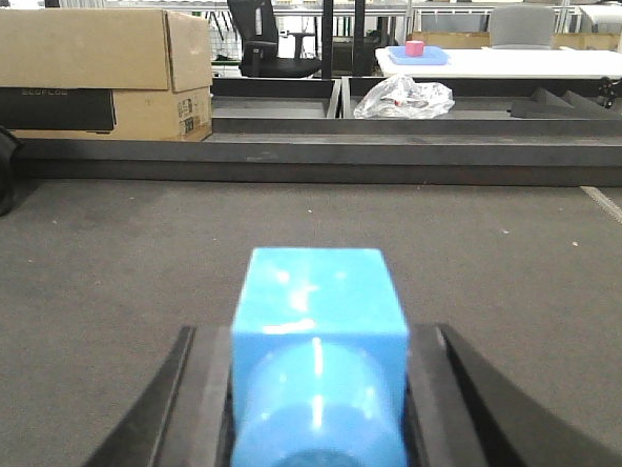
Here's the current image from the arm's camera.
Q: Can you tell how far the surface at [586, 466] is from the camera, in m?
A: Roughly 0.067 m.
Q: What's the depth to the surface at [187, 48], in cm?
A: 95.6 cm from the camera.
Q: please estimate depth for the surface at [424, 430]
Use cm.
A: Around 8.2 cm.
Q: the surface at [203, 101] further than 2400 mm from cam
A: Nope
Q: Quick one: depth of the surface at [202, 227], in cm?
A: Depth: 79.8 cm.
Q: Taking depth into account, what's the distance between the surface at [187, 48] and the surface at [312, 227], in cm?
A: My estimate is 43.5 cm.
